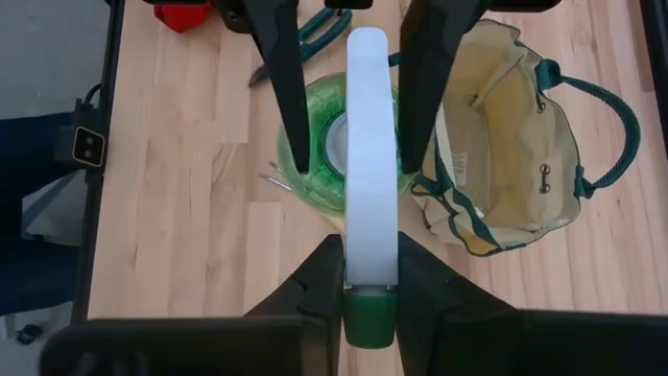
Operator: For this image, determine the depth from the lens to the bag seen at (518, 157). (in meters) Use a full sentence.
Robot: In this image, the depth of the bag seen at (518, 157) is roughly 0.350 meters.
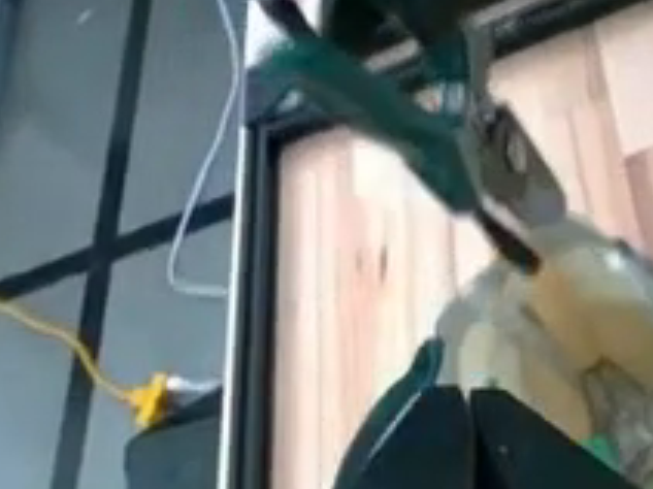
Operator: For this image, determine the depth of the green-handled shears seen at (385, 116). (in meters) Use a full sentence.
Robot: In this image, the depth of the green-handled shears seen at (385, 116) is roughly 0.227 meters.
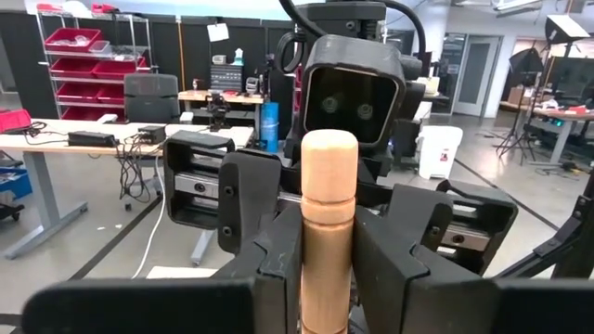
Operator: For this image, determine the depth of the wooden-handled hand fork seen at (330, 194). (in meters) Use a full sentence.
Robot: In this image, the depth of the wooden-handled hand fork seen at (330, 194) is roughly 0.087 meters.
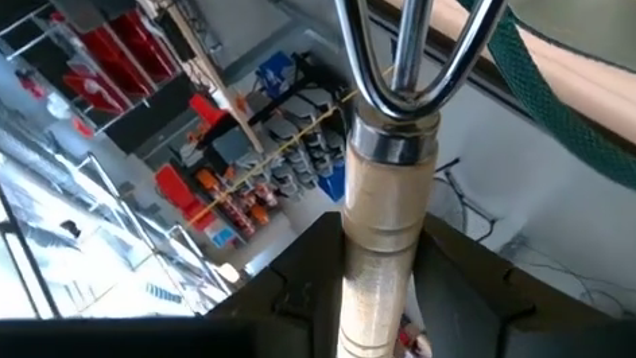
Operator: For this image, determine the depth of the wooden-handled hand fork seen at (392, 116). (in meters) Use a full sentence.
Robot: In this image, the depth of the wooden-handled hand fork seen at (392, 116) is roughly 0.075 meters.
